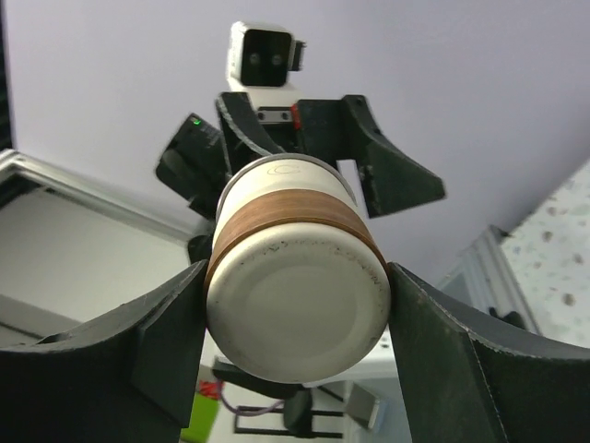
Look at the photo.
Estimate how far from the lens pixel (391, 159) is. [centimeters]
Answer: 24.7 centimeters or so.
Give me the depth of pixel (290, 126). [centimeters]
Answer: I'd say 27.9 centimeters.
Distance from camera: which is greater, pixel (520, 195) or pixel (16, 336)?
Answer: Pixel (16, 336), by depth.
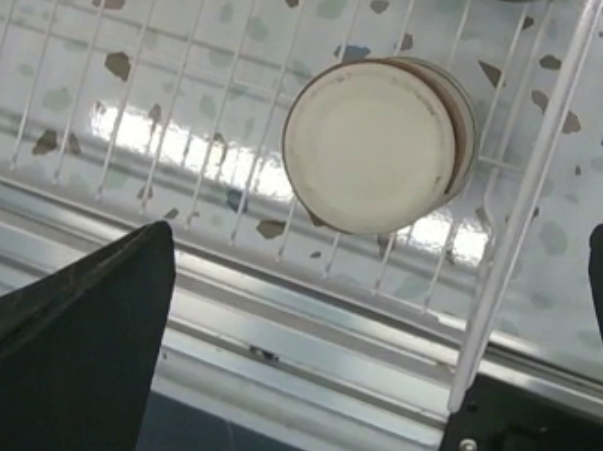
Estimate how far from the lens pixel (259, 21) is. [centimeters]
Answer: 40.3 centimeters or so.
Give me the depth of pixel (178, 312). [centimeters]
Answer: I'd say 44.4 centimeters.
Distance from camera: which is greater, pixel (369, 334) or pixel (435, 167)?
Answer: Pixel (369, 334), by depth.
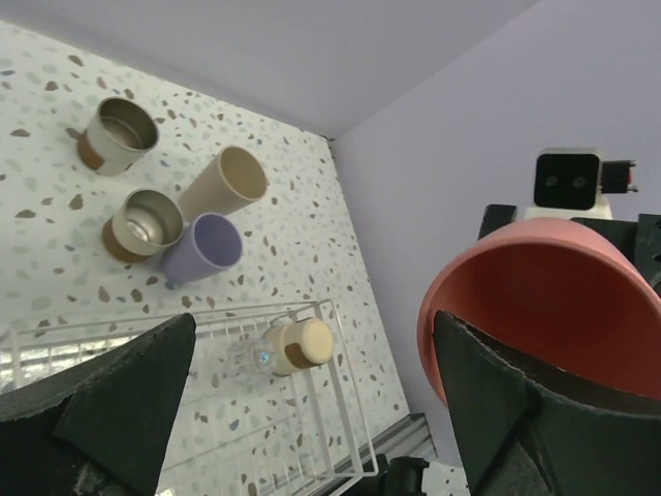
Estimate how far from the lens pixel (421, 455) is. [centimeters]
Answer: 86.9 centimeters or so.
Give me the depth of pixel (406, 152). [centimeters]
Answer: I'd say 98.3 centimeters.
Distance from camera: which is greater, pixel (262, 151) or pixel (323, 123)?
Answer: Pixel (323, 123), by depth.
